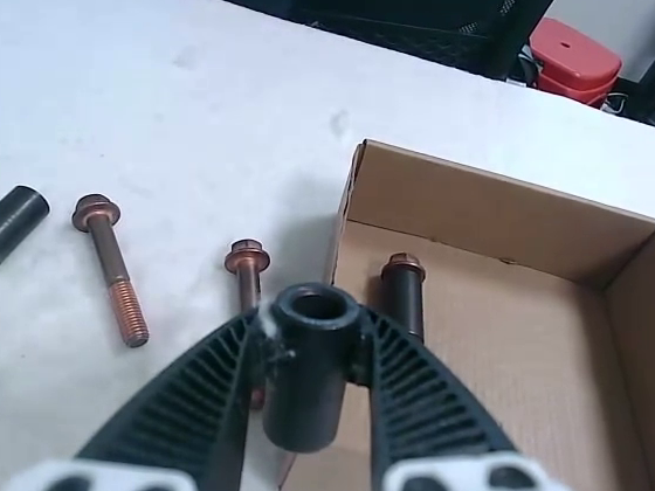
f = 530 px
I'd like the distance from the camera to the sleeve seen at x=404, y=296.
~28.9 centimetres.
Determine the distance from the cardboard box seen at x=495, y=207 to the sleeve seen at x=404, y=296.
~8.4 centimetres.
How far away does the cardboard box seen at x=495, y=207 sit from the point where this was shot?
~31.9 centimetres.
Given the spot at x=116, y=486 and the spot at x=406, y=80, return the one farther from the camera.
The spot at x=406, y=80.
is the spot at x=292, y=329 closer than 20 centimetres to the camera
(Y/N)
Y.
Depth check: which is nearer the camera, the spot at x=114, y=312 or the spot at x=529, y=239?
The spot at x=114, y=312.
